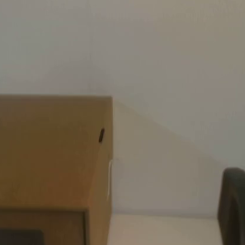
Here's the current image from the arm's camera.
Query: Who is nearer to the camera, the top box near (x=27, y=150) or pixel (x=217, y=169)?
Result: top box near (x=27, y=150)
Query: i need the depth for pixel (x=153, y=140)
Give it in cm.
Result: 68.2
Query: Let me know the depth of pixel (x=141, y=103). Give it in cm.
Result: 65.1
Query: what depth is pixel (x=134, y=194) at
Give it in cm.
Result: 73.7
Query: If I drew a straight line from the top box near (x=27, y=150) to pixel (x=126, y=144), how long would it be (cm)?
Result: 22.9
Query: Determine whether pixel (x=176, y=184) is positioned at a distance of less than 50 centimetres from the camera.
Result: Nope
